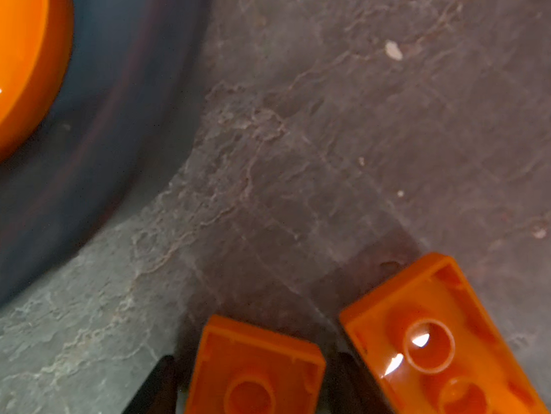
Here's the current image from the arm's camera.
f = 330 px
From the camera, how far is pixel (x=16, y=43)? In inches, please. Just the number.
3.3

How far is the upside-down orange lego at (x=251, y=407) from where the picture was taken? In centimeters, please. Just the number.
8.6

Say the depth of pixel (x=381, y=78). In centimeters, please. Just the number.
10.1

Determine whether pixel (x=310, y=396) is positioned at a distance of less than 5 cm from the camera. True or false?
False

